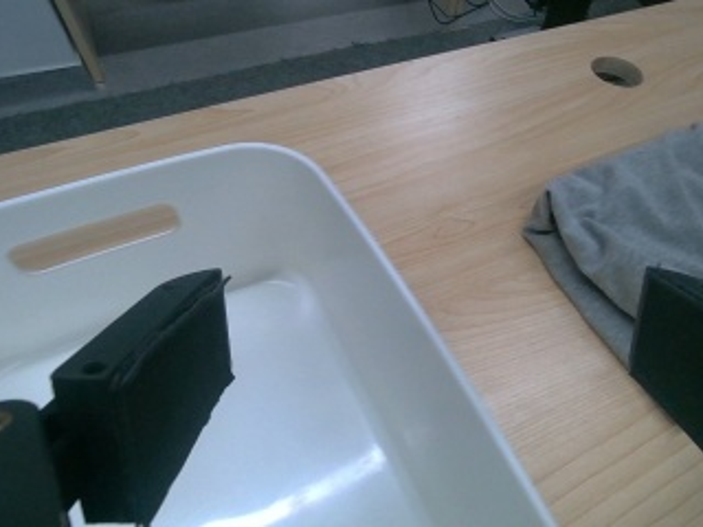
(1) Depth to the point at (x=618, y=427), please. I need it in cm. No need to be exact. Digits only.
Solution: 24
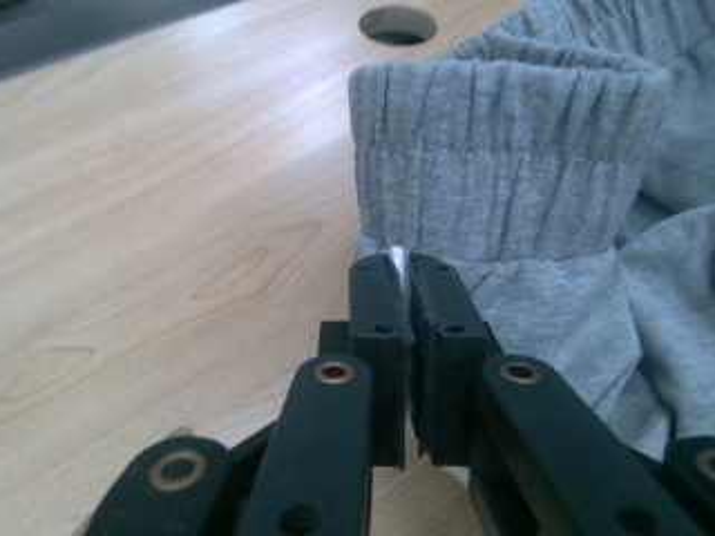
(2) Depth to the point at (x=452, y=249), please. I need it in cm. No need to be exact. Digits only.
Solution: 16
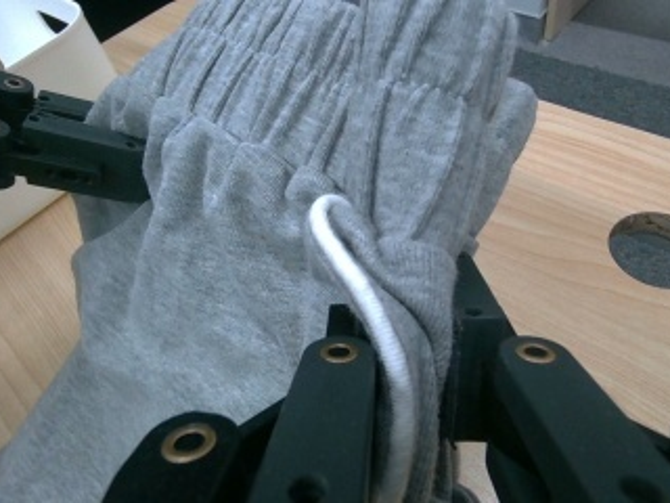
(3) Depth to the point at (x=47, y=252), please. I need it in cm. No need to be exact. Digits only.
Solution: 32
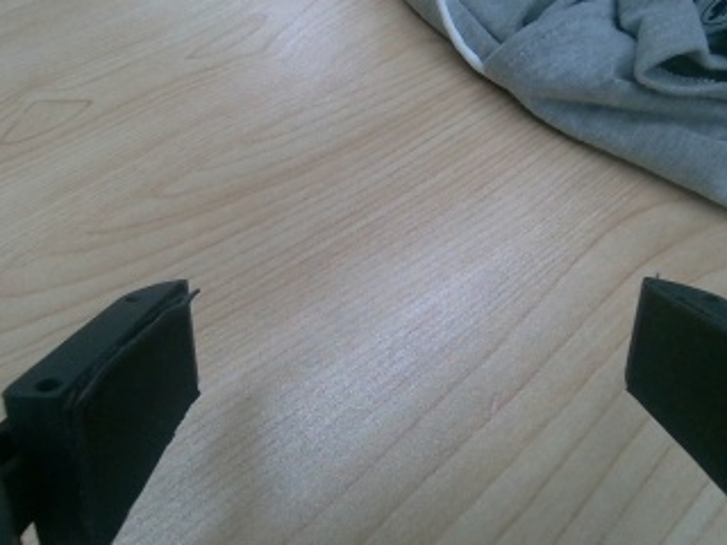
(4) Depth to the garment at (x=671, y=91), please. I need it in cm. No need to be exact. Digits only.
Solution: 15
